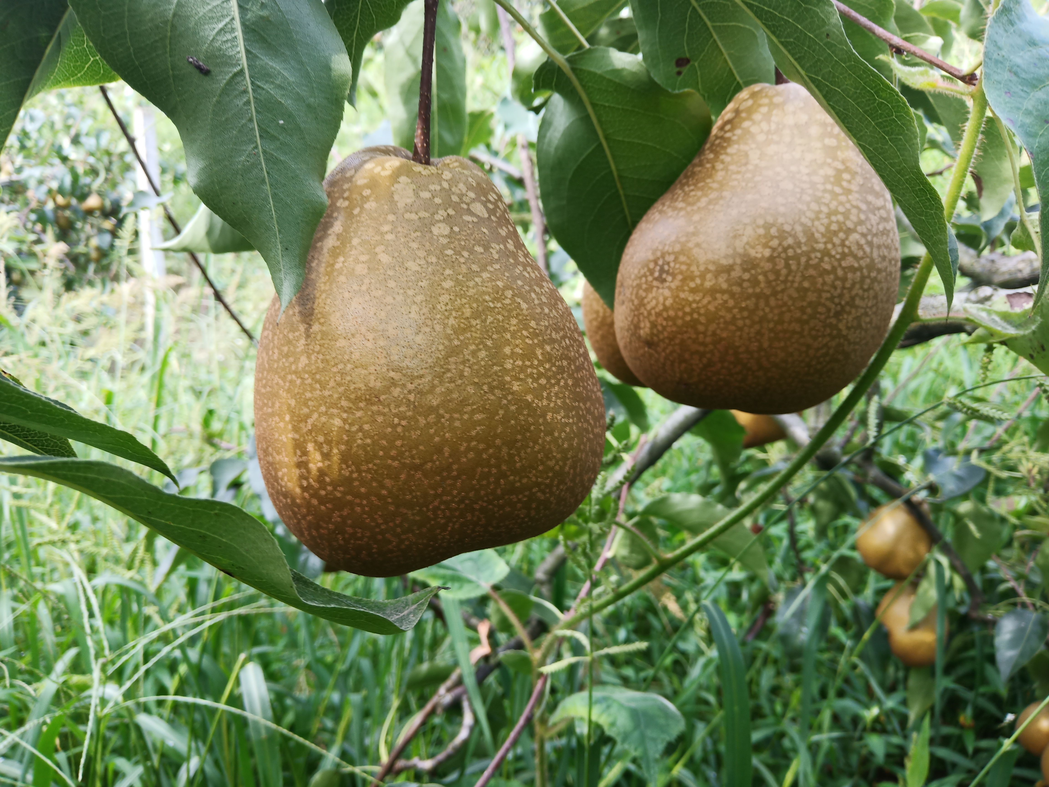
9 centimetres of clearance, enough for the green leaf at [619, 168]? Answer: yes
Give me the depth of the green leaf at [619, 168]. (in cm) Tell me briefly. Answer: 36.8 centimetres, roughly.
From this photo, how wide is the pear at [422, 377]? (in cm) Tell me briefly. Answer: 8.1 centimetres
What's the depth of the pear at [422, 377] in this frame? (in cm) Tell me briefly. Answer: Depth: 27.1 centimetres.
